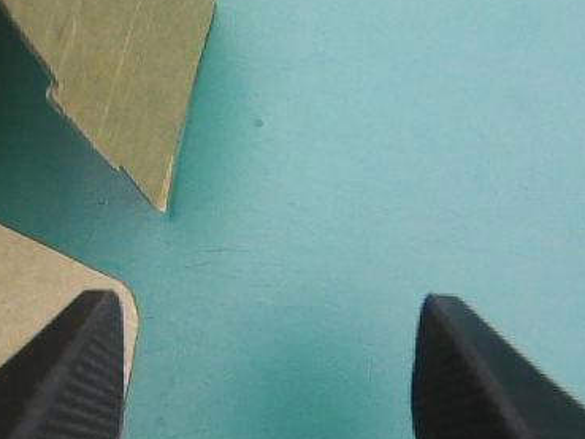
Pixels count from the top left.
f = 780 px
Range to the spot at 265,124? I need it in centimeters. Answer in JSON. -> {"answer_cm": 32.3}
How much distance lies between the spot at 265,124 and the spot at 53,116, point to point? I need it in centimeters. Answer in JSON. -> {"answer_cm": 8.9}
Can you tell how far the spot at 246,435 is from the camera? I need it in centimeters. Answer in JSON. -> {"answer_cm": 30.3}
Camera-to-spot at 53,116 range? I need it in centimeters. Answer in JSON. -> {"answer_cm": 32.3}
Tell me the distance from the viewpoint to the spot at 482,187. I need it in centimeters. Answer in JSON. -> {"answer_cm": 31.9}
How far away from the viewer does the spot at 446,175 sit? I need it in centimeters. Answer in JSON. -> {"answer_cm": 32.0}
